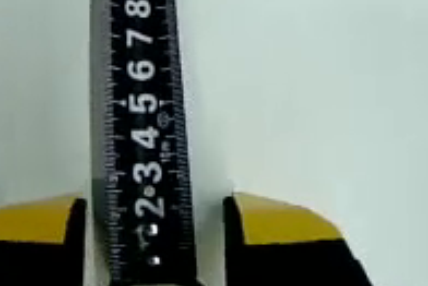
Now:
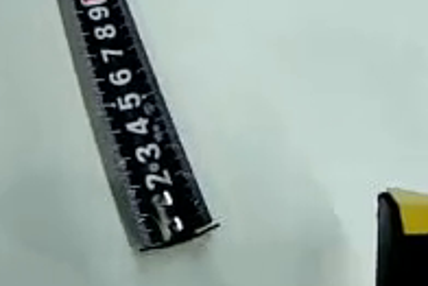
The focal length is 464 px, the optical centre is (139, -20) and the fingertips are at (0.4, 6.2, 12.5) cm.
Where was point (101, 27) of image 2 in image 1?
[135, 1]
